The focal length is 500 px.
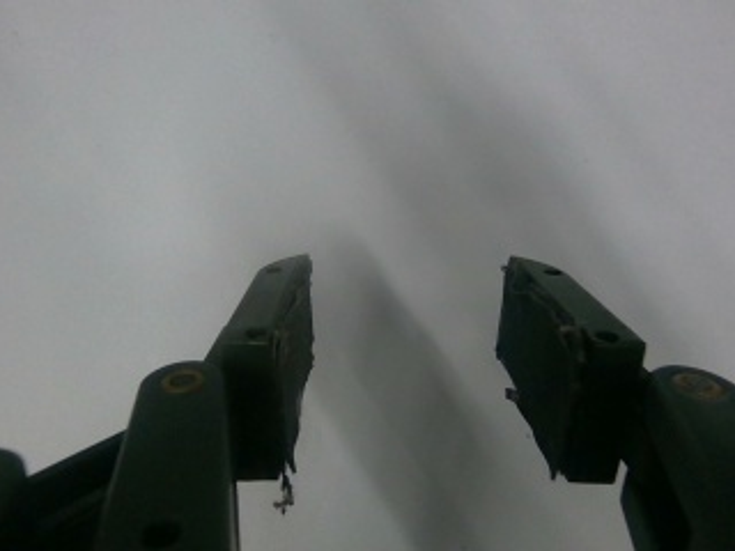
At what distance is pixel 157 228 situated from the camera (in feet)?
0.46

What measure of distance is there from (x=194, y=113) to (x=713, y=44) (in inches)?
6.40

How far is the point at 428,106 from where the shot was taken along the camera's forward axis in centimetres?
15.0

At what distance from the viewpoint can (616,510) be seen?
143mm

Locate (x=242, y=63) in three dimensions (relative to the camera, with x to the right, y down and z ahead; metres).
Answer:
(-0.037, -0.063, 0.146)

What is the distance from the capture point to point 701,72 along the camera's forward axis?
15.8cm

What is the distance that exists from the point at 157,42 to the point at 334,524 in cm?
14.7

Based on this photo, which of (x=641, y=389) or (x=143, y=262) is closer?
(x=641, y=389)

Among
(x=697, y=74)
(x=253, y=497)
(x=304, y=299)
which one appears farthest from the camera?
(x=697, y=74)

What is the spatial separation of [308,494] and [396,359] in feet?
0.14

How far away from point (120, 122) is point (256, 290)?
0.09 meters

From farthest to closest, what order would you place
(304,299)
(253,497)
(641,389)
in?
(253,497) > (304,299) > (641,389)

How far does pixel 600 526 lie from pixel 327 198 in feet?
0.40

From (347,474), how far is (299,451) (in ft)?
0.05

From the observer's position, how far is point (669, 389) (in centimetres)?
6.8

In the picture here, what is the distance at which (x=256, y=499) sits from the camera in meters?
0.14

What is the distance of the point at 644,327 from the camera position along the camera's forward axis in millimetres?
149

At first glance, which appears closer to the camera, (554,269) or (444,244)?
(554,269)

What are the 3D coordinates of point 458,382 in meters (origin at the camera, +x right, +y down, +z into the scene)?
(0.026, 0.030, 0.143)

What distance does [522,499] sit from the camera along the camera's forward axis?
142 mm

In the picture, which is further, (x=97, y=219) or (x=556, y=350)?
(x=97, y=219)

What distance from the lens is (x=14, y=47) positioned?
0.14m

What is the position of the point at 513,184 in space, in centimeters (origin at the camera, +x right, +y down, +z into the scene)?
(4.3, -2.7, 15.0)
